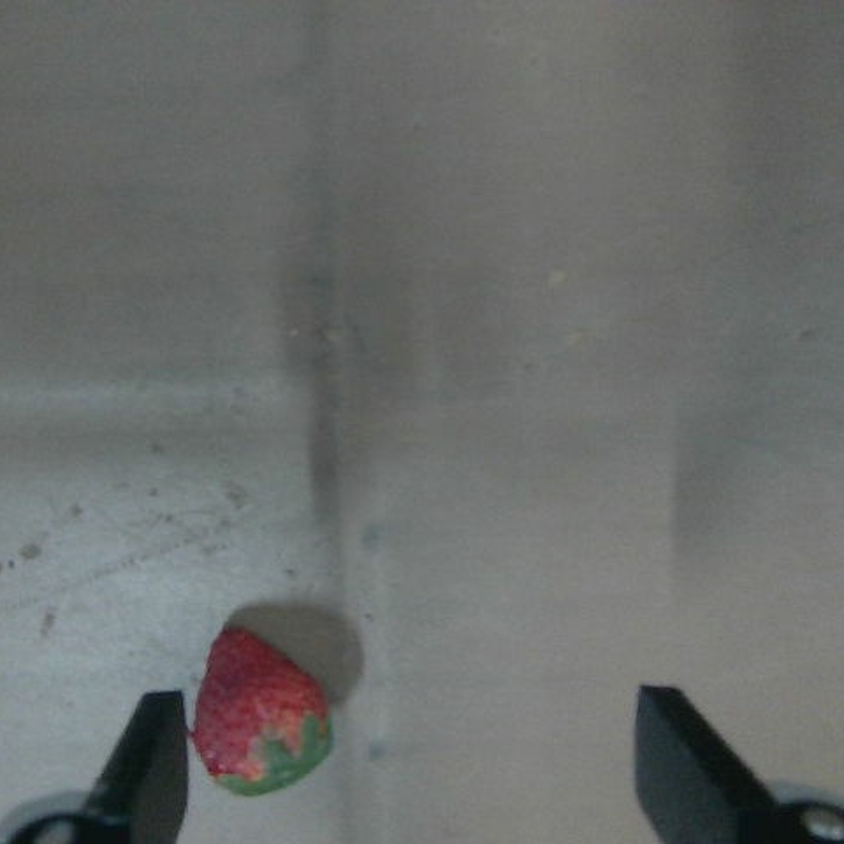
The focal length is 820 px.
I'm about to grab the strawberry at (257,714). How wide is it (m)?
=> Probably around 0.033 m.
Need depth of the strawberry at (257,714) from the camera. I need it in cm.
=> Its depth is about 18.5 cm.
